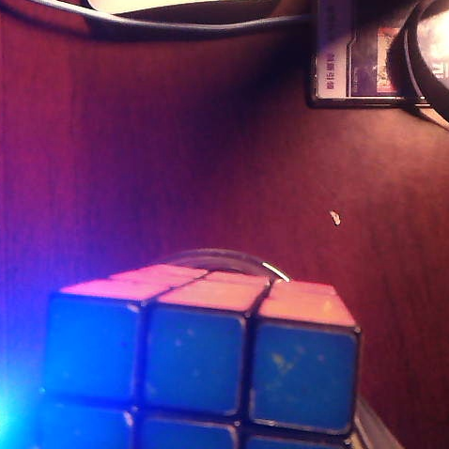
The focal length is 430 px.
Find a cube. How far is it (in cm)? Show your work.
Position in the image: (161, 432)
Edges: (140, 433), (235, 433)
Span in the image = 235 - 140 = 95 px
Actual span ≈ 1.7 cm
Depth = focal length * actual span / span in the image = 430 * 1.7 / 95 = 7.7 cm
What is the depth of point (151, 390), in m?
0.076
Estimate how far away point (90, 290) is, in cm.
8.5
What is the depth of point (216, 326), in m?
0.075
